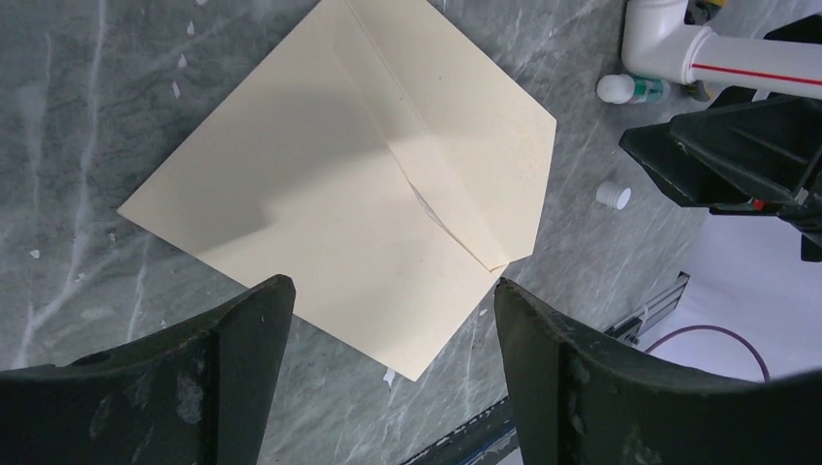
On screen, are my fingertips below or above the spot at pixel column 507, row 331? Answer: above
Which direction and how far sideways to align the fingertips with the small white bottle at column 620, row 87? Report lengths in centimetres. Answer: 14.6 cm to the right
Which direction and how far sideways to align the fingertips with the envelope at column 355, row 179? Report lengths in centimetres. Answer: 2.0 cm to the left
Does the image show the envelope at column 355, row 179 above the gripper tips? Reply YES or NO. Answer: YES
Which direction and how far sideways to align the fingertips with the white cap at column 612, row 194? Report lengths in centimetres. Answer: 17.4 cm to the right
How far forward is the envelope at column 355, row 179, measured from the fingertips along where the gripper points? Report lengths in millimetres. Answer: ~61 mm
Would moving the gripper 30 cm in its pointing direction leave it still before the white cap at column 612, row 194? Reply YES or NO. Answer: NO
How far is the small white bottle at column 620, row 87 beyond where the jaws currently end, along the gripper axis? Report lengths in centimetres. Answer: ~17.4 cm
